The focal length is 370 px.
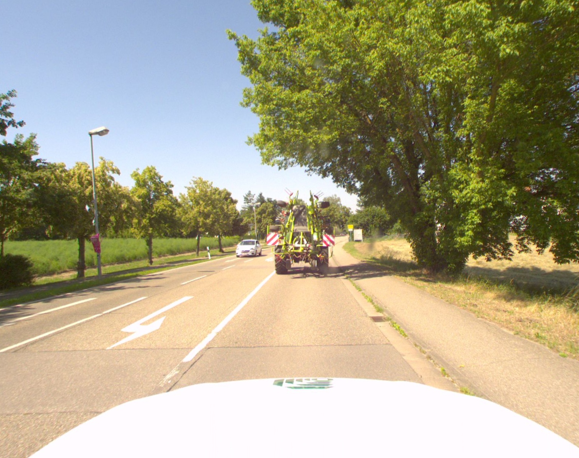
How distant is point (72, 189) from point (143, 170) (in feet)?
40.2

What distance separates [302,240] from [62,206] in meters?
13.5

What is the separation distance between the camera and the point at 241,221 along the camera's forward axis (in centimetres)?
5119

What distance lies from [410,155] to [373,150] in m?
4.52

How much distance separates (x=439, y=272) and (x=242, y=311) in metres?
9.49

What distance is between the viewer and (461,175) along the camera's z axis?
32.1ft

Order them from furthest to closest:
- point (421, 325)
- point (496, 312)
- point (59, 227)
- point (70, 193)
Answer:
point (59, 227)
point (70, 193)
point (496, 312)
point (421, 325)

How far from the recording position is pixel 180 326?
6640 mm

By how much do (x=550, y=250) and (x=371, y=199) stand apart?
898 cm

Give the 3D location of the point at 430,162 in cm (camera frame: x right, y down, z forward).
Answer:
(448, -207, 1168)

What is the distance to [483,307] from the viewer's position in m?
7.42

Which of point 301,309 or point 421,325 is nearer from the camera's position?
point 421,325

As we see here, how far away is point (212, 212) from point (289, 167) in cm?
3012

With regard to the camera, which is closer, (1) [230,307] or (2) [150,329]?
(2) [150,329]

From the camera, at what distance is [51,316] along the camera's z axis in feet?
26.2

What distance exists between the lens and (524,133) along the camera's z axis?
7.41 m

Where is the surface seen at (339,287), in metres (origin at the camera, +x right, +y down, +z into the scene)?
(1.55, 1.79, 11.45)

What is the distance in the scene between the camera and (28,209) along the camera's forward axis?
20.4 meters

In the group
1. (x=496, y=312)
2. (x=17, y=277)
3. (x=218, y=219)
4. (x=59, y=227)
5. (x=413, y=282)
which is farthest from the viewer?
(x=218, y=219)

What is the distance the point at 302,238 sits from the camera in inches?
582

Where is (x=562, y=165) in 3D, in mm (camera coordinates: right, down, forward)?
(5769, -1318, 7714)

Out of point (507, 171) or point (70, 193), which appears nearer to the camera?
point (507, 171)

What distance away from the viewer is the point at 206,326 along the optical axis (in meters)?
6.63
